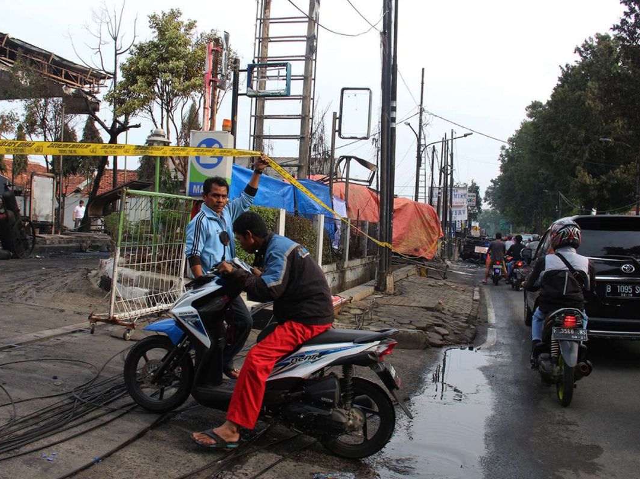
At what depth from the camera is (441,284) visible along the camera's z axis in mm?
18817

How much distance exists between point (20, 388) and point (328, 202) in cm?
818

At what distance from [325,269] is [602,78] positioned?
17293mm

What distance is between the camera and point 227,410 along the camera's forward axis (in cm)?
411

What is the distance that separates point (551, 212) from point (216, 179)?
61302 mm

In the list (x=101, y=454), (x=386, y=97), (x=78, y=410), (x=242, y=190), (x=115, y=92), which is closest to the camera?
(x=101, y=454)

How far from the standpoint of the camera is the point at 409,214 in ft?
68.6

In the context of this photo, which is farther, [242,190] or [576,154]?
[576,154]

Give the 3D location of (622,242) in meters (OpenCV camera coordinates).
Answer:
(3.75, 0.04, 7.39)

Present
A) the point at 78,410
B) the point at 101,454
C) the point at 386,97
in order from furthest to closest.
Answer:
1. the point at 386,97
2. the point at 78,410
3. the point at 101,454

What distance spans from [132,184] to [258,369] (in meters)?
5.65

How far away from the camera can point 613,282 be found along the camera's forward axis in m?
7.11

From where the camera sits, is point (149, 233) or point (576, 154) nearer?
point (149, 233)

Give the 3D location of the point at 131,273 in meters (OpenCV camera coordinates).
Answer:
(-2.25, 0.40, 7.19)

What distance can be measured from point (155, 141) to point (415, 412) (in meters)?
6.63

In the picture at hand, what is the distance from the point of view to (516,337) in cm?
964

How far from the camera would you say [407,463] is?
4095mm

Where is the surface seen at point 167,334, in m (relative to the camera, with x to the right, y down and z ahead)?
(-1.15, 0.72, 4.53)

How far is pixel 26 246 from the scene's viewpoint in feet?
45.4

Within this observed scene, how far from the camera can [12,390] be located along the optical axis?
15.6 ft

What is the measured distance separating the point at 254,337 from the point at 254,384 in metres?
3.95

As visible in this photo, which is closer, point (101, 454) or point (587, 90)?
point (101, 454)

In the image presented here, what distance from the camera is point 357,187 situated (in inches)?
705
